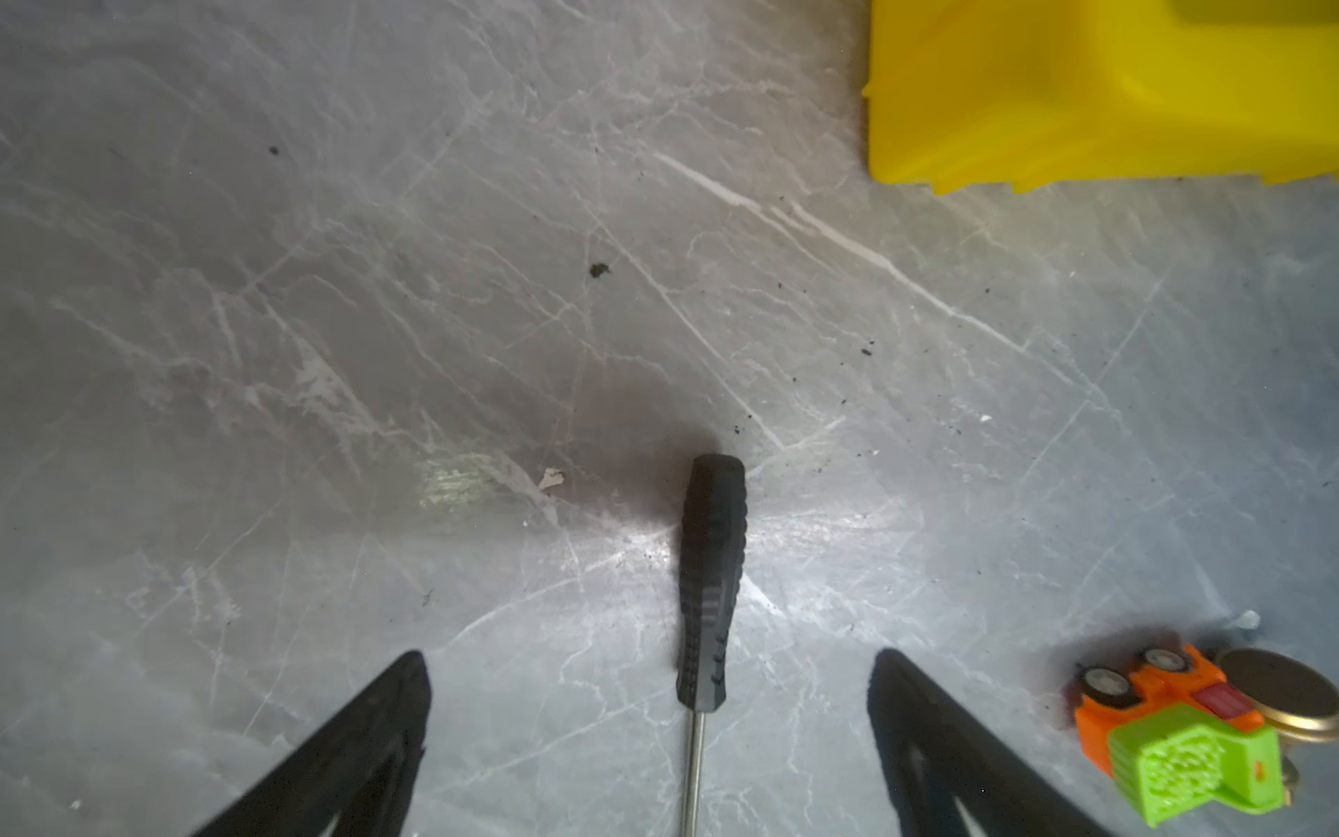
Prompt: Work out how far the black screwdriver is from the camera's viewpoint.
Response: Roughly 12.8 centimetres.

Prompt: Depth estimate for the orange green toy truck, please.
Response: Roughly 14.0 centimetres.

